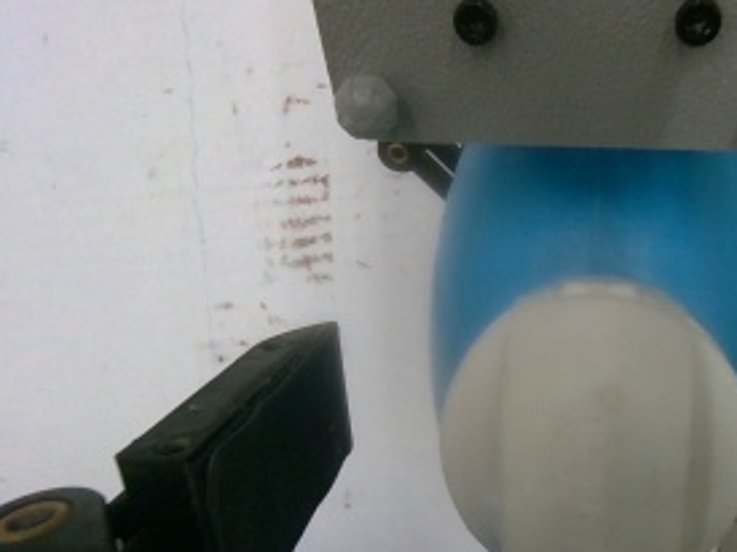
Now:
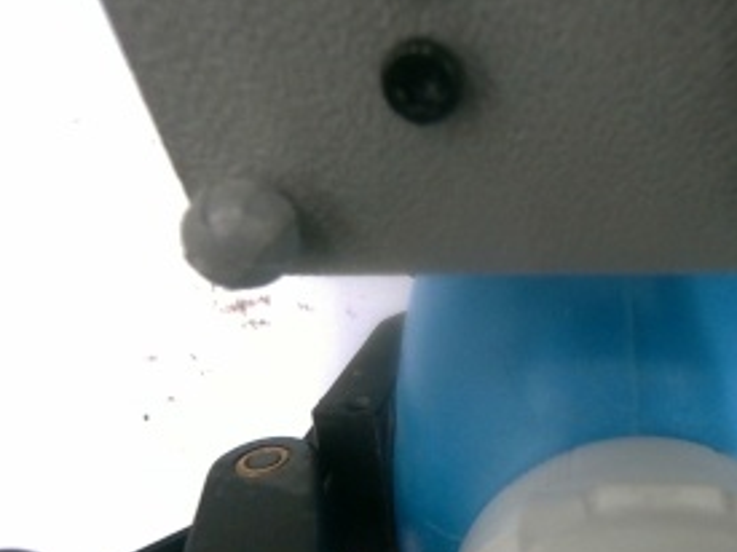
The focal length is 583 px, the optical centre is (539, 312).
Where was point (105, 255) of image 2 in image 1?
[190, 212]
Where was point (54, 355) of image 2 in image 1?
[144, 299]
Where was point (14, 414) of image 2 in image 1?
[109, 350]
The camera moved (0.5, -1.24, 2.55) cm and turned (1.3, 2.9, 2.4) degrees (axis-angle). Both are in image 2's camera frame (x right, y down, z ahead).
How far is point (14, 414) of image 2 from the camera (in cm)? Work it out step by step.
In image 1: (109, 350)
Lens distortion: small
With the camera's turn undone = (109, 350) rotated by (-1.3, -2.9, -2.4) degrees = (63, 384)
Disparity in x = 63 − 14 = 49 px
Pixels from centre = 63 − 539 = -476 px
Depth = (focal length × move right − pixels from centre × move ahead) ÷ disparity = (583 × 0.5 − (-476) × 2.55) ÷ 49 = (291.5 − (-1213.8)) ÷ 49 = 1505.3 ÷ 49 = 30.7 cm
